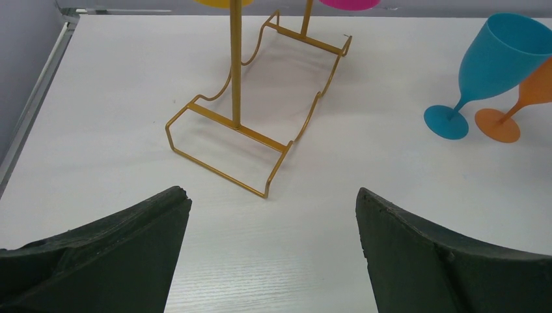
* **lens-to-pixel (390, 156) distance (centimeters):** 42.7
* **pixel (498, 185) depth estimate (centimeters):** 41.4
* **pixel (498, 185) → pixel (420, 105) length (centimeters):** 17.2
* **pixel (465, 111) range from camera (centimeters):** 49.2
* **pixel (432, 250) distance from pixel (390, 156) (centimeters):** 37.9
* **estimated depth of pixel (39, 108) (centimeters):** 43.3
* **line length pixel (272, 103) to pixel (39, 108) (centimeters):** 36.3
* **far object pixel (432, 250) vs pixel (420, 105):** pixel (420, 105)
